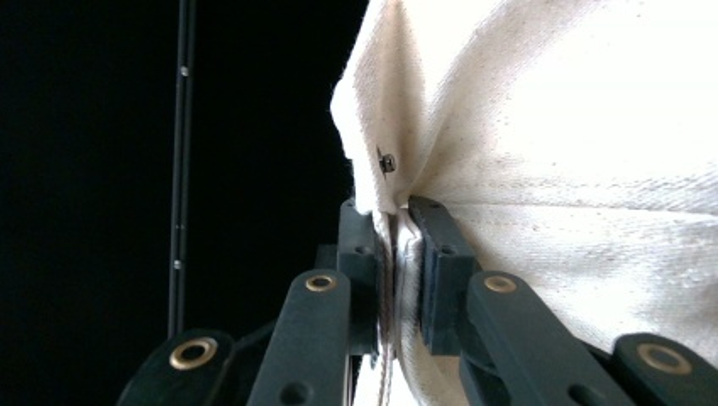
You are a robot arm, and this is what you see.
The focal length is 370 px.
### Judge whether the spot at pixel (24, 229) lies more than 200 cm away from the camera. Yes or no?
no

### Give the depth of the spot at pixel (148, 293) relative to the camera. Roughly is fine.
109 cm

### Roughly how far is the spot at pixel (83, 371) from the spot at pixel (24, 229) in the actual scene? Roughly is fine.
44 cm

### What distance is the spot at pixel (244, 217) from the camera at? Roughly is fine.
119 cm

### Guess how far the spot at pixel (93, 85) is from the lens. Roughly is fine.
96 cm

